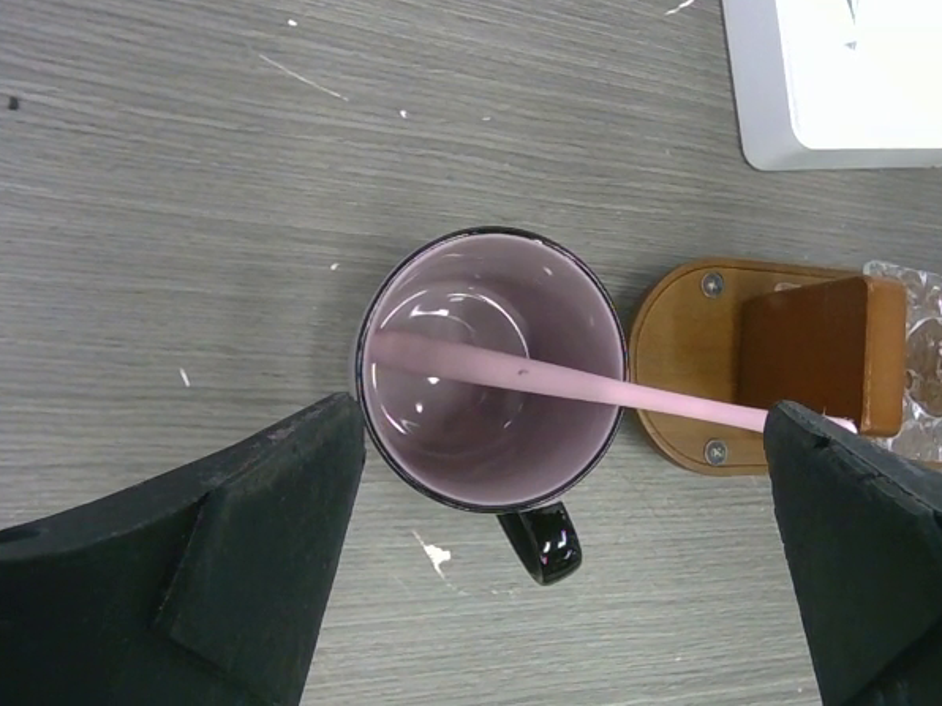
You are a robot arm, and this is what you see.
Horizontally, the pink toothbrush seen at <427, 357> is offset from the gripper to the left.
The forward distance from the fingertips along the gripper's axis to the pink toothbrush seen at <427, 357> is 6.4cm.
